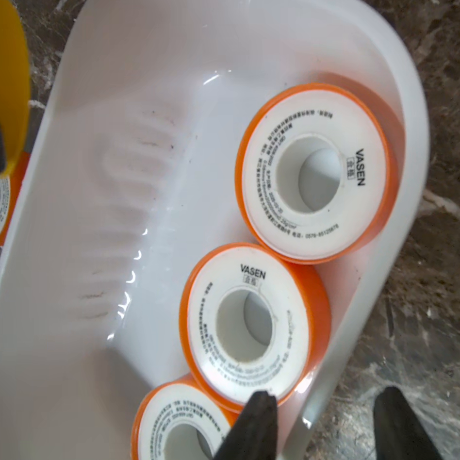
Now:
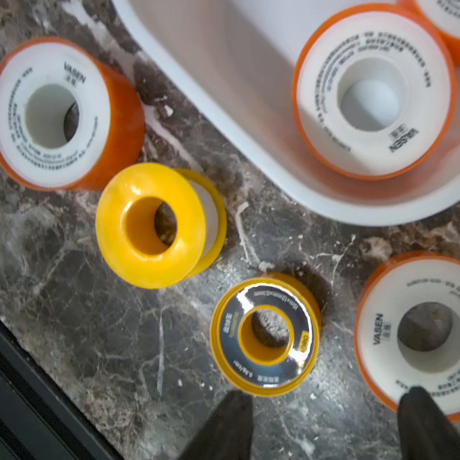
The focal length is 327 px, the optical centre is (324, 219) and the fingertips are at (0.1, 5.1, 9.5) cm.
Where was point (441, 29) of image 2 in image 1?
[223, 395]
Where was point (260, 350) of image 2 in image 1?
out of view
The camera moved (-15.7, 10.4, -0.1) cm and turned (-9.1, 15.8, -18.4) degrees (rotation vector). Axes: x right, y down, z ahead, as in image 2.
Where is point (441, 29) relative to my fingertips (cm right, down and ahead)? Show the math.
In image 1: (223, 395)
Lens distortion: small
With the camera's turn undone = (223, 395) rotated by (9.1, -15.8, 18.4) degrees = (74, 297)
Disparity in x = 74 - 441 = -367 px
Pixels from centre = 74 - 324 = -250 px
Depth = (focal length * move right - pixels from centre * move ahead) / disparity = (327 * (-15.7) - (-250) * (-0.1)) / (-367) = (-5133.9 - 25) / (-367) = -5158.9 / (-367) = 14.1 cm
Right of the camera: about 5.0 cm
Down from the camera: about -7.6 cm
From the fingertips = (right, down, depth) - fingertips = (5.0, -7.6, 14.1) - (0.1, 5.1, 9.5) = (4.9, -12.7, 4.6) cm
Between the fingers? no
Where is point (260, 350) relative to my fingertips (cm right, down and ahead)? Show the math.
In image 1: out of view, so can't triangulate
Depth by eye: about 17.5 cm
Right of the camera: about -3.4 cm
Down from the camera: about 6.6 cm
From the fingertips = (right, down, depth) - fingertips = (-3.4, 6.6, 17.5) - (0.1, 5.1, 9.5) = (-3.5, 1.5, 8.0) cm
Between the fingers? no
